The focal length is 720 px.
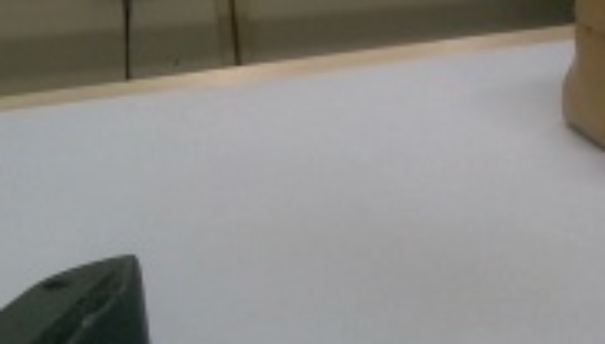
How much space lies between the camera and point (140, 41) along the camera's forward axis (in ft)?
4.895

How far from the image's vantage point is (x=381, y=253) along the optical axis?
0.276 meters

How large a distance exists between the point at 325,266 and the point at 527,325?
79mm

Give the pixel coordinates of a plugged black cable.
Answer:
(127,1)

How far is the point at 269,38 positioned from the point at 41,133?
1.226 metres

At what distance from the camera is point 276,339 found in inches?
9.24

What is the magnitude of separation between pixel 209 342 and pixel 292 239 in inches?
2.60

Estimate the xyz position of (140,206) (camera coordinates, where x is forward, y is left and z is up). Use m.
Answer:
(0.320, 0.067, -0.016)

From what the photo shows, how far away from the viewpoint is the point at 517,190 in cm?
31.6

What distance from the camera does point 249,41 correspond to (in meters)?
1.577

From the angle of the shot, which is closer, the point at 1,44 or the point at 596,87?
the point at 596,87

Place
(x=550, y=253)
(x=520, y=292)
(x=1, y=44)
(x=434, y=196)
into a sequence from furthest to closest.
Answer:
(x=1, y=44) → (x=434, y=196) → (x=550, y=253) → (x=520, y=292)

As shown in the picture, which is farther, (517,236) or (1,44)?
(1,44)

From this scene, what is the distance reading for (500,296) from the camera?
0.246m

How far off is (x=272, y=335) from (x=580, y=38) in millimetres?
219

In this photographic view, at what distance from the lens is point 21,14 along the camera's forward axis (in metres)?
1.396

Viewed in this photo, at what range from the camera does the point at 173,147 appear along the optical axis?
1.227 ft

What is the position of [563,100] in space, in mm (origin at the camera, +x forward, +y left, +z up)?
(371, -139, 38)
